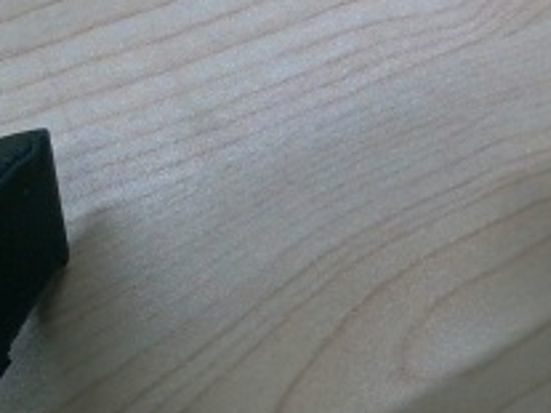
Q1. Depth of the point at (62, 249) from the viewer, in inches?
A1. 4

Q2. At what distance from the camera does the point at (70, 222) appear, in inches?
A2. 4

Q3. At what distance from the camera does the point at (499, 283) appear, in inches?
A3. 4

